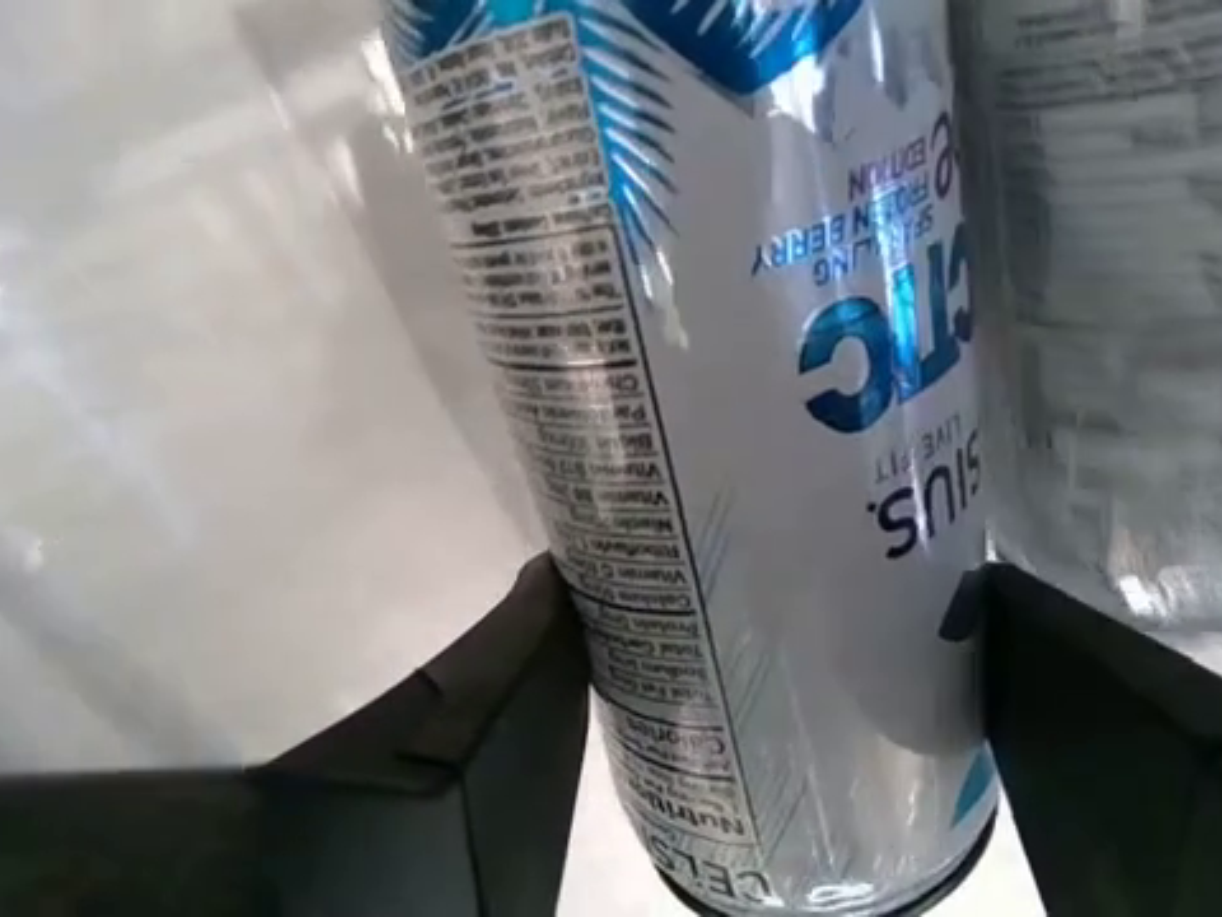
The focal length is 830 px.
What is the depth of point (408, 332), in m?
0.149
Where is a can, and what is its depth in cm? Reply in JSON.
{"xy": [686, 154], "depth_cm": 6.4}
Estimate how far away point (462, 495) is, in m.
0.166
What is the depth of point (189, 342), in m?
0.147
